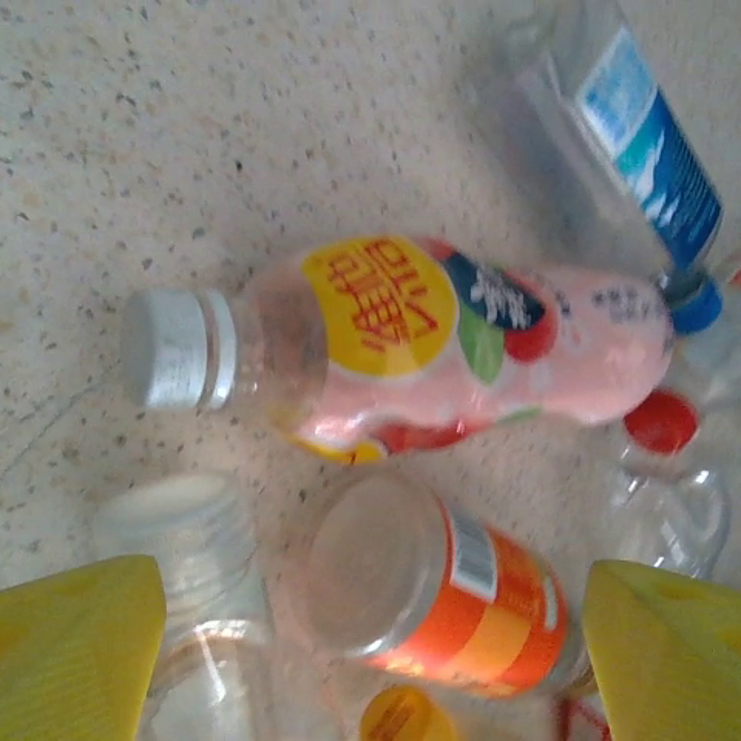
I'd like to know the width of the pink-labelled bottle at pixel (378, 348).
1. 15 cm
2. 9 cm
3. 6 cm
3
